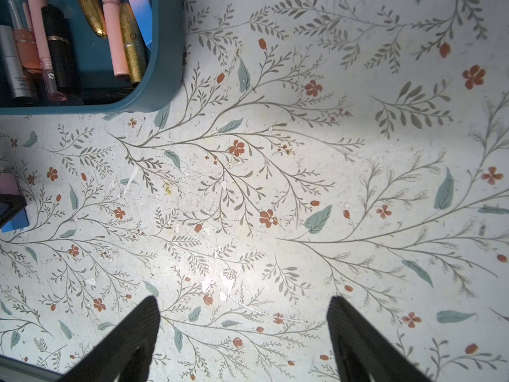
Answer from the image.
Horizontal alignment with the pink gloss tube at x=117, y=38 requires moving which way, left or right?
Left, no doubt.

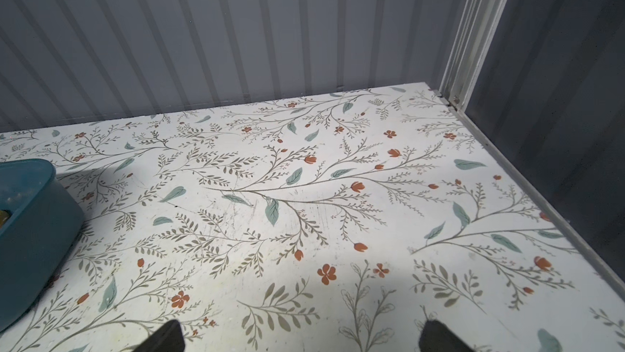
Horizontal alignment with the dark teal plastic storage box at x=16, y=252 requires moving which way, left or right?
Left, no doubt.

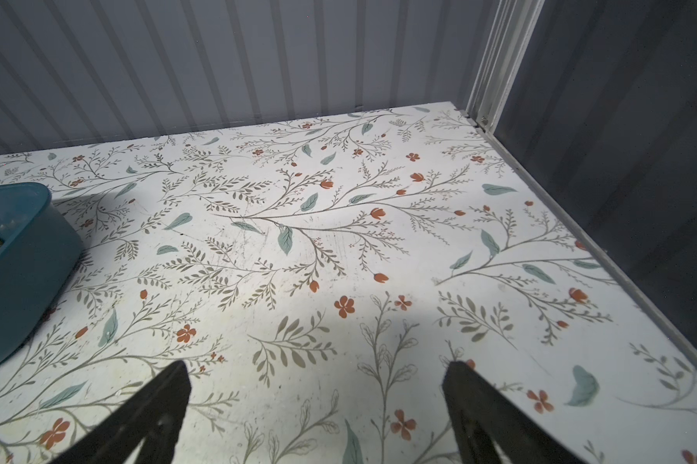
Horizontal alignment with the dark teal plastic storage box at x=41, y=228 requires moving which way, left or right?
Left, no doubt.

